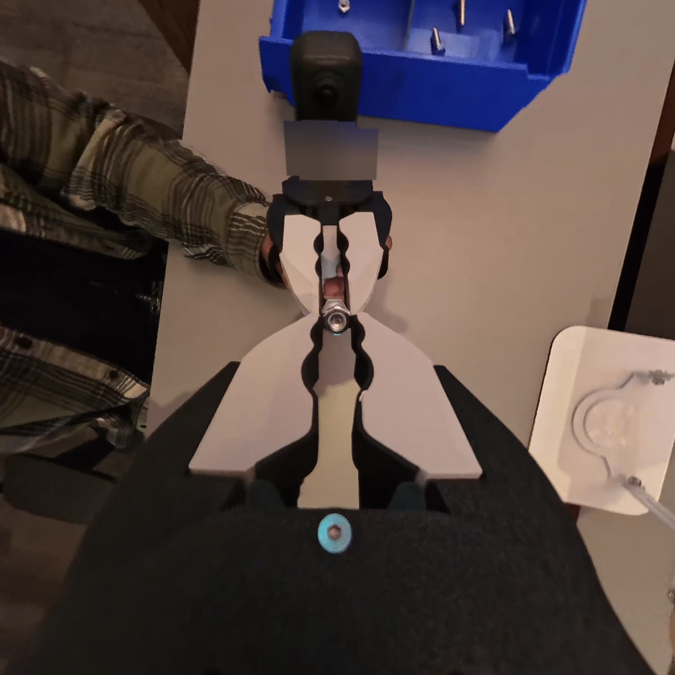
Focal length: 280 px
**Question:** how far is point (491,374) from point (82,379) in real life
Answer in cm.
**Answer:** 49 cm

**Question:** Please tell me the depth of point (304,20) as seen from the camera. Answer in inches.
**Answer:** 14 in

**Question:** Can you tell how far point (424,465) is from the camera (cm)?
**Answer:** 6 cm

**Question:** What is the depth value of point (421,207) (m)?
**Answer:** 0.36 m

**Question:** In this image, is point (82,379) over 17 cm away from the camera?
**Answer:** yes

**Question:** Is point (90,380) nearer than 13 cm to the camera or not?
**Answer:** no

